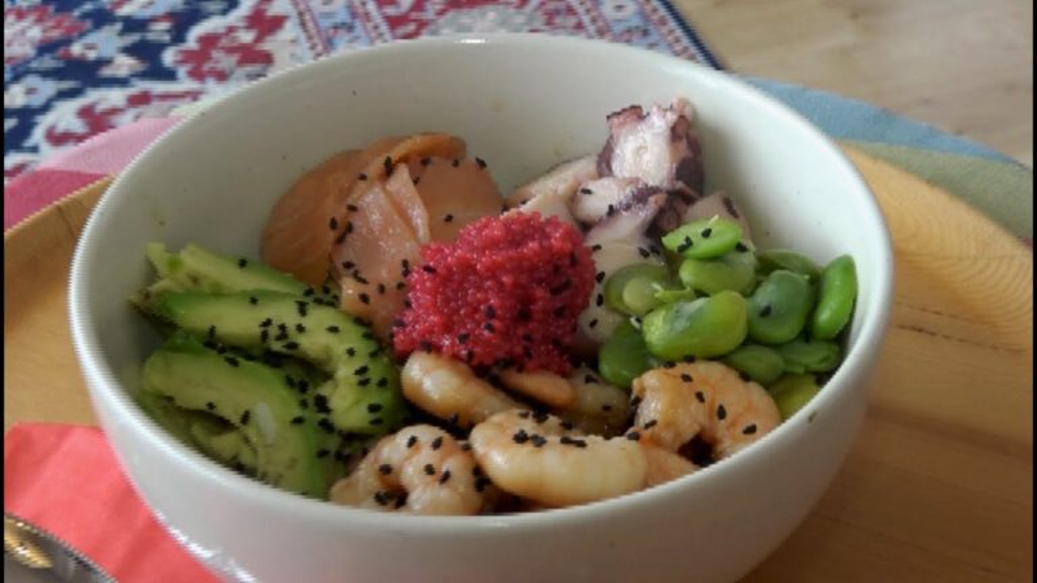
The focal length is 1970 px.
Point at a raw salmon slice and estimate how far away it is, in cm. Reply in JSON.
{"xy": [374, 259], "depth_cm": 44.4}
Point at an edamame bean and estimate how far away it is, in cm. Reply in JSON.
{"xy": [697, 327], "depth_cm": 38.8}
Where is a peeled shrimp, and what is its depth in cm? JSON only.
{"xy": [561, 459], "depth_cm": 34.8}
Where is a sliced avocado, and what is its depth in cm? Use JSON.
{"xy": [301, 339], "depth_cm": 41.0}
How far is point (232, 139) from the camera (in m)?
0.451
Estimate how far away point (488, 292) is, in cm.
40.4
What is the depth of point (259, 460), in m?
0.384
